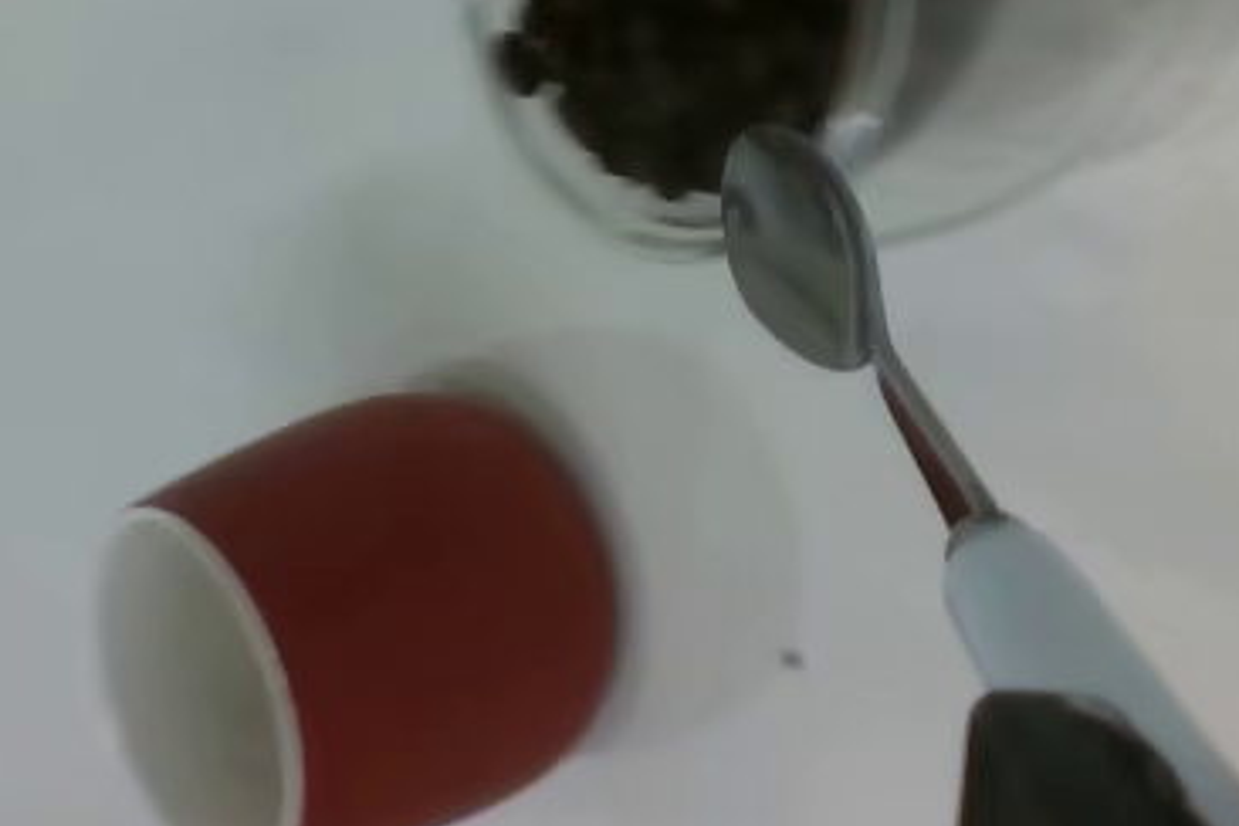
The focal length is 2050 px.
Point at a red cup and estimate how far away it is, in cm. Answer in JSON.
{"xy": [353, 621], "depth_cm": 39.7}
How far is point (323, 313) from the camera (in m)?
0.503
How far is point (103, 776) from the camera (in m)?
0.655
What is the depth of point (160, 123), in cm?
54.2
